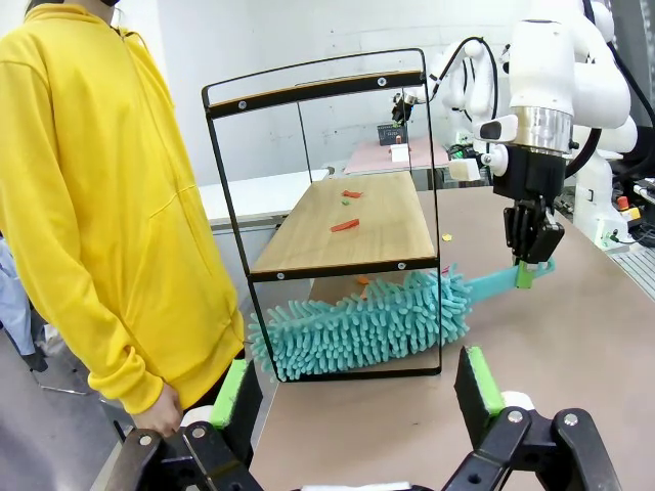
- the spot at pixel column 494, row 233 camera depth: 75.7 centimeters
- the spot at pixel column 494, row 233 distance from the teal duster located at column 362, row 322: 48.7 centimeters
- sensor-to-teal duster located at column 362, row 322 distance: 41.3 centimeters
